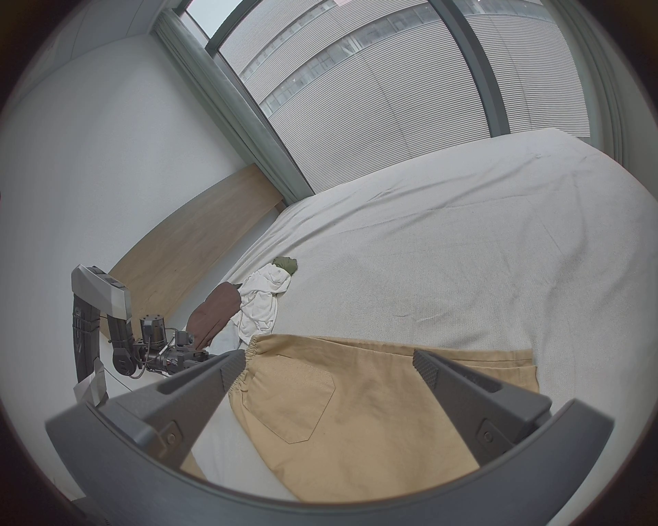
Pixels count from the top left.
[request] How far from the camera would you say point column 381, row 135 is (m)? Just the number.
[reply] 0.935
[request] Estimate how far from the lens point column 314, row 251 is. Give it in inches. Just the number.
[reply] 23.6
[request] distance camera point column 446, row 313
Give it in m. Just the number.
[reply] 0.228
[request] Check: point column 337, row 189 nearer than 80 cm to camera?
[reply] no
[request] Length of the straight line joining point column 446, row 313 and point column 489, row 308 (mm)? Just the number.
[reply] 64
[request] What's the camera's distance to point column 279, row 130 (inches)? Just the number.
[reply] 44.1
